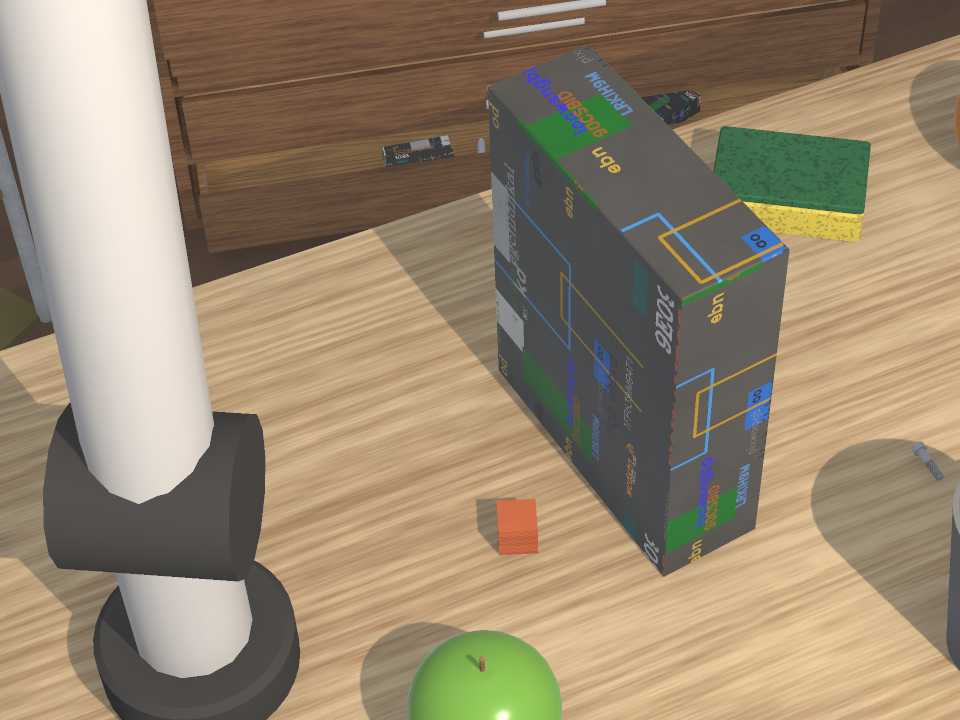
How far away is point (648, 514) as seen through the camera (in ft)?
3.442

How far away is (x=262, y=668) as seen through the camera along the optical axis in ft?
3.277

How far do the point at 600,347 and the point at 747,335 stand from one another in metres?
0.090

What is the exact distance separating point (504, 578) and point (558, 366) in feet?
0.385

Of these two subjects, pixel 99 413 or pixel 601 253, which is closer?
pixel 99 413

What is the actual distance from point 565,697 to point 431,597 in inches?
3.69

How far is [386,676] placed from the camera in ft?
3.393

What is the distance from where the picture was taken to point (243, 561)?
924 millimetres

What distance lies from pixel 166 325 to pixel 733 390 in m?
0.296

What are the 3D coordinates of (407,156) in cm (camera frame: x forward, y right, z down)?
(257.3, -9.3, -26.2)

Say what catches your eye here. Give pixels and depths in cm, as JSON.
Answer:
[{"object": "bolt", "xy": [927, 460], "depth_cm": 110.7}, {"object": "box", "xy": [633, 304], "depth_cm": 95.2}]

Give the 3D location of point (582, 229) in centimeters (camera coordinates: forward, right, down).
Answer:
(96.9, 5.0, -6.3)

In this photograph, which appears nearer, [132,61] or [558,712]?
[132,61]

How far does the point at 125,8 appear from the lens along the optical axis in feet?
2.395

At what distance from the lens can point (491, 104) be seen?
1005 millimetres

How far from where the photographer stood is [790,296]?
47.14 inches

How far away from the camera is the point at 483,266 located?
122.2cm

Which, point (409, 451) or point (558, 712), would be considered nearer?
point (558, 712)
